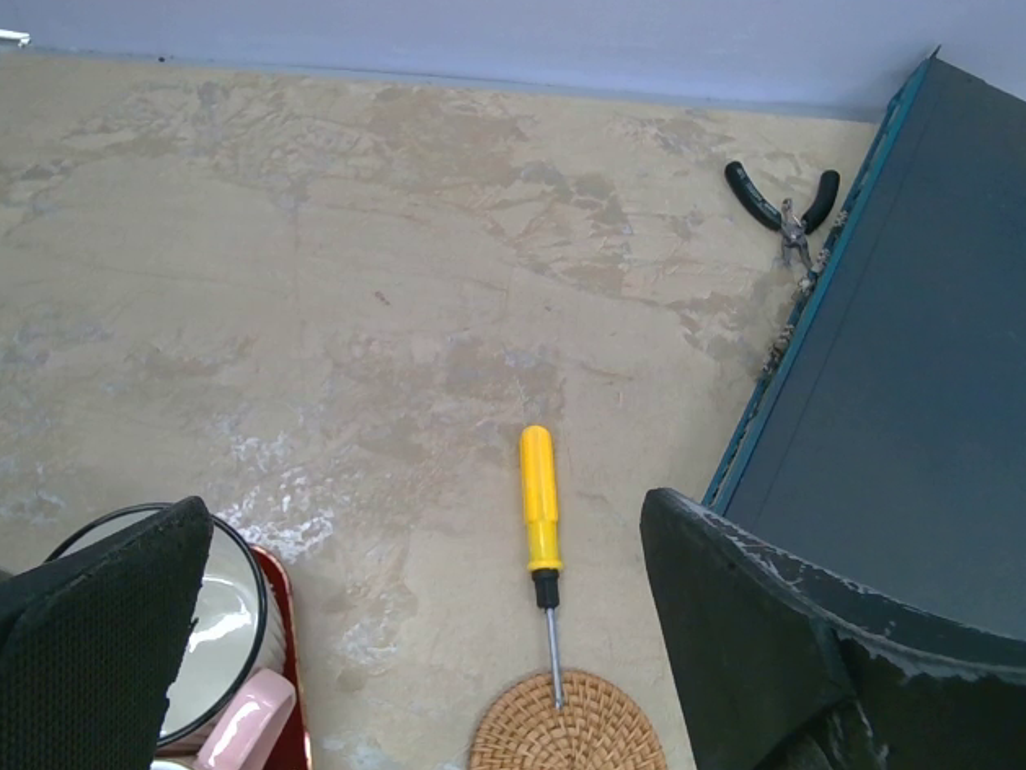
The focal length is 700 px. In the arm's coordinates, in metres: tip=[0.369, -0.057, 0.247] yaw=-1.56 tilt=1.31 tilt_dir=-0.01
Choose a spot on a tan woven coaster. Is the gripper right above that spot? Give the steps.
Tan woven coaster: pixel (592, 738)
Spot straight below the gripper: (407, 647)
Error right in the image ≈ 0.093 m
Error up in the image ≈ -0.041 m
Image right, in the arm's axes = (cos(yaw), sin(yaw)) = (cos(-1.56), sin(-1.56)) = (0.011, -1.000)
Image up, in the arm's axes = (-sin(yaw), cos(yaw)) = (1.000, 0.011)
Move = error right · image right + error up · image up = 0.093 · (0.011, -1.000) + (-0.041) · (1.000, 0.011) = (-0.040, -0.093) m
Goal = tip + move = (0.369, -0.057) + (-0.040, -0.093) = (0.329, -0.150) m
Length of the move = √((-0.040)² + (-0.093)²) = 0.101 m
Lined up (within 0.02 m)? 0.101 ≥ 0.02, so no
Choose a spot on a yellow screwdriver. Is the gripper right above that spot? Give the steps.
Yellow screwdriver: pixel (535, 441)
Spot straight below the gripper: (407, 647)
Error right in the image ≈ 0.067 m
Error up in the image ≈ 0.107 m
Image right, in the arm's axes = (cos(yaw), sin(yaw)) = (cos(-1.56), sin(-1.56)) = (0.011, -1.000)
Image up, in the arm's axes = (-sin(yaw), cos(yaw)) = (1.000, 0.011)
Move = error right · image right + error up · image up = 0.067 · (0.011, -1.000) + 0.107 · (1.000, 0.011) = (0.108, -0.066) m
Goal = tip + move = (0.369, -0.057) + (0.108, -0.066) = (0.477, -0.123) m
Length of the move = √(0.108² + (-0.066)²) = 0.127 m
Lined up (within 0.02 m)? 0.127 ≥ 0.02, so no
